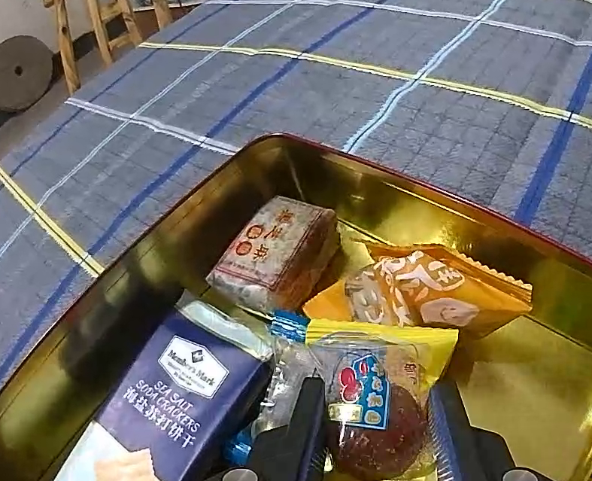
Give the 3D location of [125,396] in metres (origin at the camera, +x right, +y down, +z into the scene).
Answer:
(-0.070, 0.060, 0.170)

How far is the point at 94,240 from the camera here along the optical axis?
27.3cm

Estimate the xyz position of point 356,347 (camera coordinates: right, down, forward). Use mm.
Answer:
(16, 28, 120)

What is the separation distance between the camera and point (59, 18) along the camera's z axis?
45.06 inches

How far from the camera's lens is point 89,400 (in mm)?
183

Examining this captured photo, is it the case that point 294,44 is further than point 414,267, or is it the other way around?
point 294,44

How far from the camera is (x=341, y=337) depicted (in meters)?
0.13

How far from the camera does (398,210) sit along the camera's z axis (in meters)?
0.17

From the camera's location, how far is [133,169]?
1.020 ft

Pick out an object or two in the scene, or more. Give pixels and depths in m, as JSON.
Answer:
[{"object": "round brown cake", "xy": [374, 417], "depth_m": 0.104}]

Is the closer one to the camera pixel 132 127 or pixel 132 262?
pixel 132 262

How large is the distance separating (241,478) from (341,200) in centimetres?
13.8

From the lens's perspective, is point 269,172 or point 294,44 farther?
point 294,44

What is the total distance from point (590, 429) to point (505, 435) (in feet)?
0.10

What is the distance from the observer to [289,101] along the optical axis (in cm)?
30.9

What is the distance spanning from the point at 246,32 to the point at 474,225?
0.36 meters

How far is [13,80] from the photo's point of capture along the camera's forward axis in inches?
94.96

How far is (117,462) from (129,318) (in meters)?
0.06
